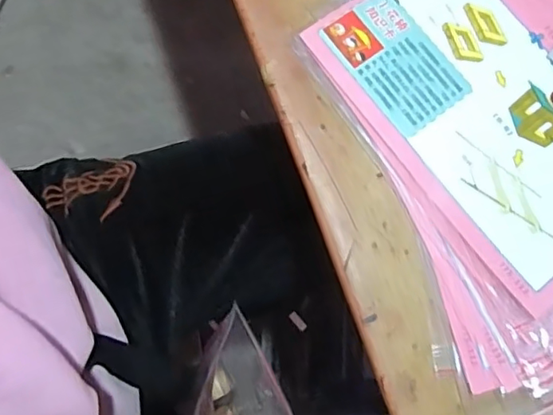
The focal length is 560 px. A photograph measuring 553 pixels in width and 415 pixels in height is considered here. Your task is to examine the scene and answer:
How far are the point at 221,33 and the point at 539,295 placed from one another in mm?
959

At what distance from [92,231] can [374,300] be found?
0.784ft

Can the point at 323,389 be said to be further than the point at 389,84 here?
Yes

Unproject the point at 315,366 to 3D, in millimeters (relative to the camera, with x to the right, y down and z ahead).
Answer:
(58, 234, 858)

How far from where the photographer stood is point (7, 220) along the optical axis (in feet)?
1.059

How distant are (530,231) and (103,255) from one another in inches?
12.12

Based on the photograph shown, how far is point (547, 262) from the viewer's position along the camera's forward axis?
31.3 centimetres

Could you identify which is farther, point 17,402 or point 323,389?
point 323,389

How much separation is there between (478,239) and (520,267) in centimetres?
2.6

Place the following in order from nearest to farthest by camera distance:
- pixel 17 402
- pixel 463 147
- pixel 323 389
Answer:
pixel 17 402
pixel 463 147
pixel 323 389

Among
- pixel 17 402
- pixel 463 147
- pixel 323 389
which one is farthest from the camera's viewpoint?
pixel 323 389

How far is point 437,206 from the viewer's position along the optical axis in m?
0.321

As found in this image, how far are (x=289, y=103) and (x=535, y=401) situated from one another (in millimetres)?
207

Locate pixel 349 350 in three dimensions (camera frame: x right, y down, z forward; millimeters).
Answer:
(110, 212, 862)

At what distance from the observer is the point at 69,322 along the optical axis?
35.0cm

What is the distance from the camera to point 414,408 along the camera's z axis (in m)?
0.301

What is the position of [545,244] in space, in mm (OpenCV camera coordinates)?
(151, 20, 316)

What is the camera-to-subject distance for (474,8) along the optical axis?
34.4 cm

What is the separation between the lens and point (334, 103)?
329 millimetres

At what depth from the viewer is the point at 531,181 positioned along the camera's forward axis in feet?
1.064

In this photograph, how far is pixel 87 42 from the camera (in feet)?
3.678

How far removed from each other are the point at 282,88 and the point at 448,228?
0.411 feet
